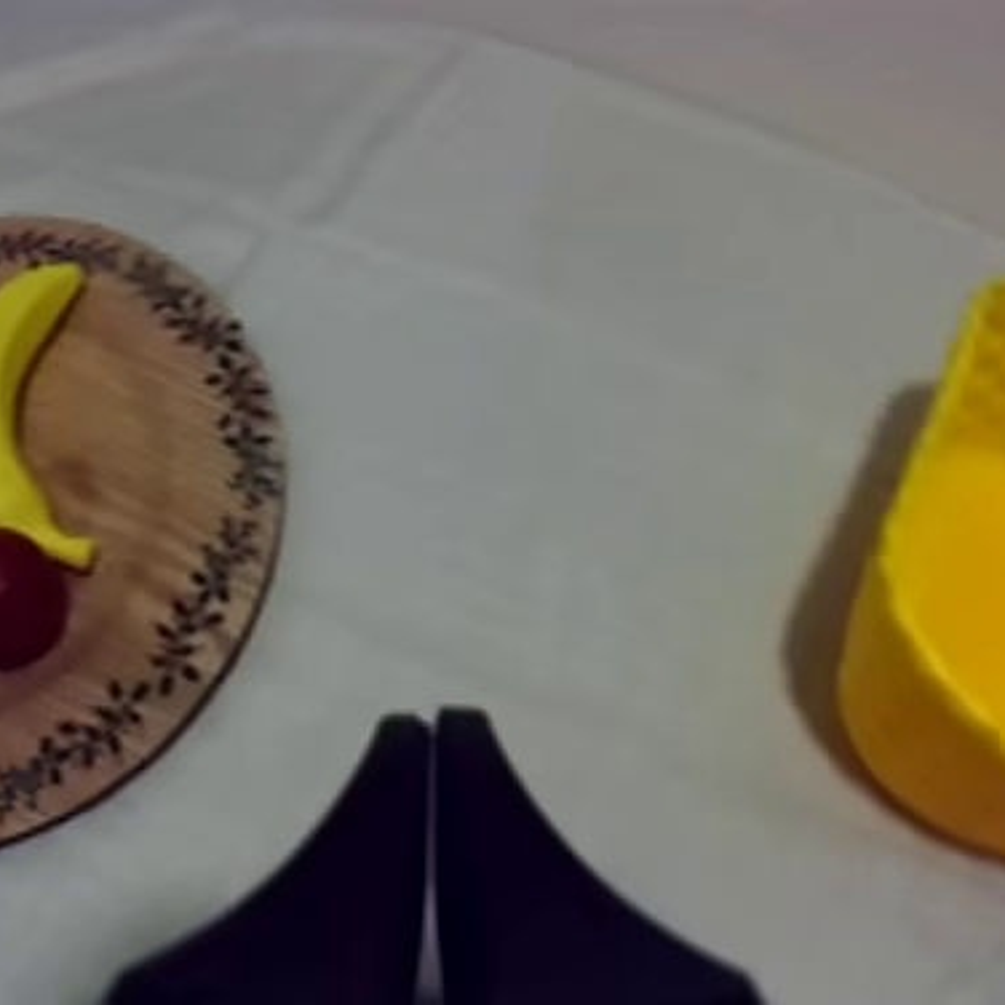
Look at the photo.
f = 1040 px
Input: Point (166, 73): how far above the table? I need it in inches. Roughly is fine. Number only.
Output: 0
